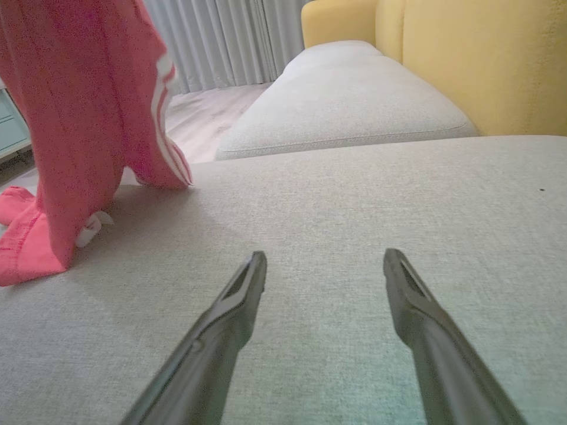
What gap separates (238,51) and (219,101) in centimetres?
91.8

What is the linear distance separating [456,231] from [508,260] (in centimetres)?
4.1

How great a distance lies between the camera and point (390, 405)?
0.13 metres

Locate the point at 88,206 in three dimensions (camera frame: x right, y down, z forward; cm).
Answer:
(-17.1, -0.4, 27.9)

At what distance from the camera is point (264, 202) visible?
291mm

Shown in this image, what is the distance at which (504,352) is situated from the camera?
13.1 centimetres

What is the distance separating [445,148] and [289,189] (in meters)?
0.21

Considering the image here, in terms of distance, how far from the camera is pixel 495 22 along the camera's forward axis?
0.52 m

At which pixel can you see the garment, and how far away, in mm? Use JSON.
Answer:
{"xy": [78, 118], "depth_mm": 257}

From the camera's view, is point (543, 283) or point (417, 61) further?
point (417, 61)

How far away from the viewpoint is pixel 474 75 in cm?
60.8

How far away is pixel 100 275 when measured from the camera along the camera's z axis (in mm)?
244

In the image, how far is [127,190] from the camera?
377 millimetres

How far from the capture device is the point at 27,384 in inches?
7.05

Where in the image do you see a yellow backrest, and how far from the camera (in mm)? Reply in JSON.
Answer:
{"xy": [533, 65], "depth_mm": 435}

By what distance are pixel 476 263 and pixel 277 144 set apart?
1.559 ft

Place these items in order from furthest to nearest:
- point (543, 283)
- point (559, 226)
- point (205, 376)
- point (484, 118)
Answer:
point (484, 118) → point (559, 226) → point (543, 283) → point (205, 376)

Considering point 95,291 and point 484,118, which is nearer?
point 95,291

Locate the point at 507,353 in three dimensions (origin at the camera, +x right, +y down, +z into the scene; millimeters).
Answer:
(115, 72, 130)
